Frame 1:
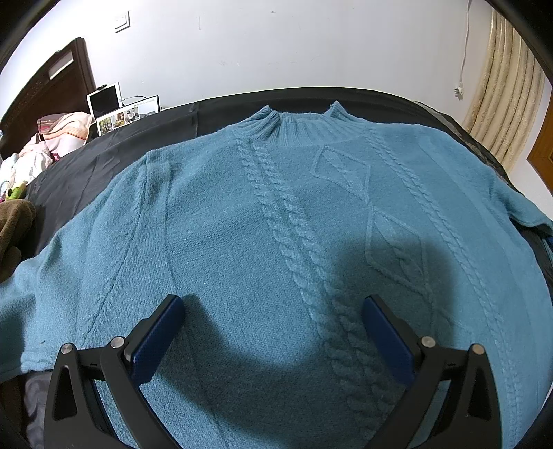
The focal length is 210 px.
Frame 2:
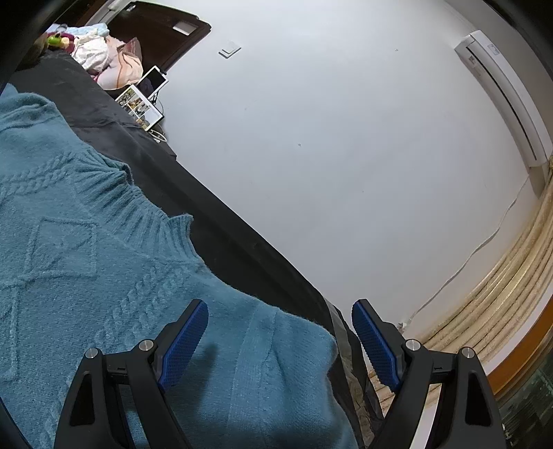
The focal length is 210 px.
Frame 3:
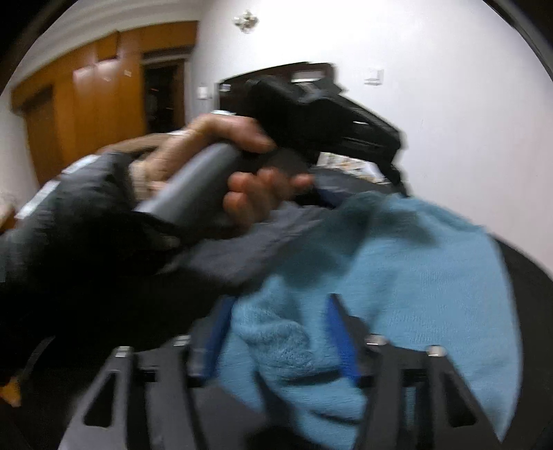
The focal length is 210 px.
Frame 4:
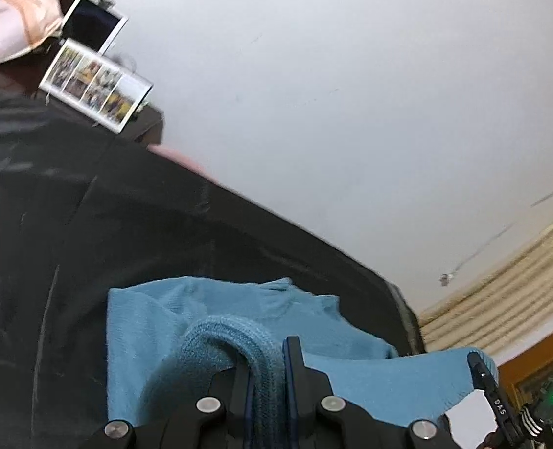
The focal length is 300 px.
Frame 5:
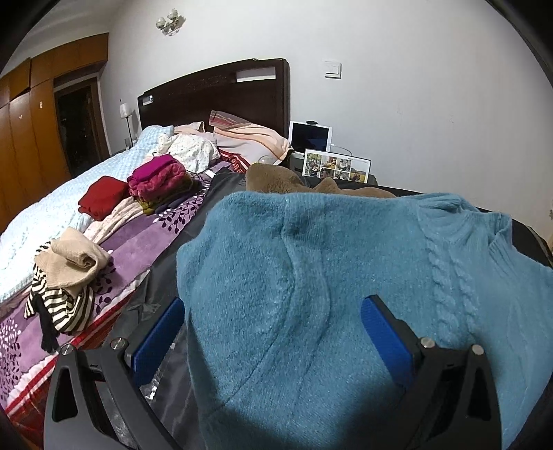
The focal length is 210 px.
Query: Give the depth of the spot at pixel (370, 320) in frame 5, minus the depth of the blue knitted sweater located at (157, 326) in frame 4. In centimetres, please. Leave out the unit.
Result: -9.8
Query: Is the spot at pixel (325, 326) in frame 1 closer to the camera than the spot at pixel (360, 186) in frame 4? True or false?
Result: True
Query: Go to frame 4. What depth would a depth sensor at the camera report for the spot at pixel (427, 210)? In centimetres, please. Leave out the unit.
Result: 105.8
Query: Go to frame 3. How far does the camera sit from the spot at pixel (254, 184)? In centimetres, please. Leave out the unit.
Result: 11.9
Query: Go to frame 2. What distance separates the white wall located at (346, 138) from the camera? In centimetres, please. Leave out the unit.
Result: 74.5
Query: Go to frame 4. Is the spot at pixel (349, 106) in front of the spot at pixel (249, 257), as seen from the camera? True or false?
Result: False
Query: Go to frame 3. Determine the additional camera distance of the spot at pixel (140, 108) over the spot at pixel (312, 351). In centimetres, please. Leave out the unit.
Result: 208.8
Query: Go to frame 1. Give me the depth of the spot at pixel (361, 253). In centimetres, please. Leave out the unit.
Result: 13.0
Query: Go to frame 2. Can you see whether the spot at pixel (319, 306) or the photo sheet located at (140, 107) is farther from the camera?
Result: photo sheet located at (140, 107)
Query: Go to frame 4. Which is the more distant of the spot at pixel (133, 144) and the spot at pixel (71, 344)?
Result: spot at pixel (133, 144)
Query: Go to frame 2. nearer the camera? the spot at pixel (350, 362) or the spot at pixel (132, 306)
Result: spot at pixel (132, 306)
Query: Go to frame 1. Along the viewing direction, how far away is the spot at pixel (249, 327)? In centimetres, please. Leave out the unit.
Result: 10.5
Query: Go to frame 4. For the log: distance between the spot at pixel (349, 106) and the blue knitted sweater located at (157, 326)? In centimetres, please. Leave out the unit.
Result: 87.6
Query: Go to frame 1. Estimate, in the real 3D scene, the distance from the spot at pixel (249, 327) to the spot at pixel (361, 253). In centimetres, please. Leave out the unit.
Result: 8.4
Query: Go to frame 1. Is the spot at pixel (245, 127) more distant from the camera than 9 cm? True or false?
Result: True
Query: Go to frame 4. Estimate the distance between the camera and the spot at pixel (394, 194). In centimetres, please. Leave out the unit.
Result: 103.4
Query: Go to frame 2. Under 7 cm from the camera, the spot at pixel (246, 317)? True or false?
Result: False
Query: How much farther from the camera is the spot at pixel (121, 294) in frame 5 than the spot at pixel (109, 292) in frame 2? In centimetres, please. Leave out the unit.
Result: 46.8
